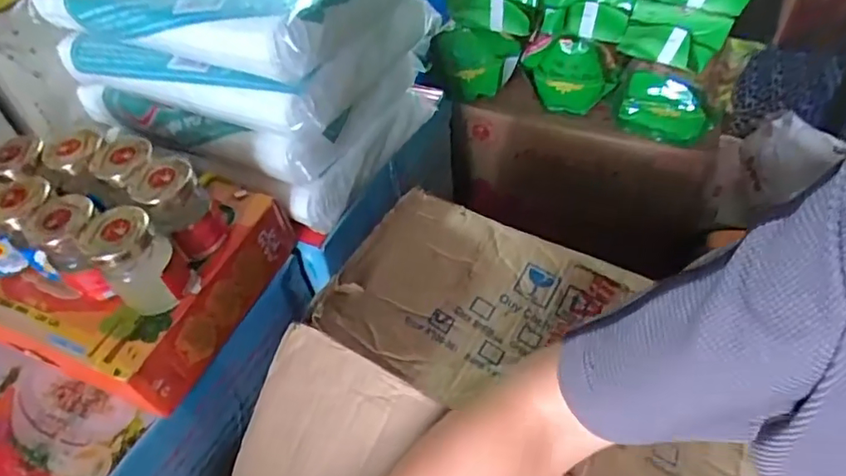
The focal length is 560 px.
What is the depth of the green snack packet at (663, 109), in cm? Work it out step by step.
Endpoints: (619, 92), (713, 122)
True span: about 12.2 cm
Span in the image = sqrt((713 - 619)^2 + (122 - 92)^2) = 99 px
Distance = focal length * true span / span in the image = 560 * 12.2 / 99 = 69.0 cm
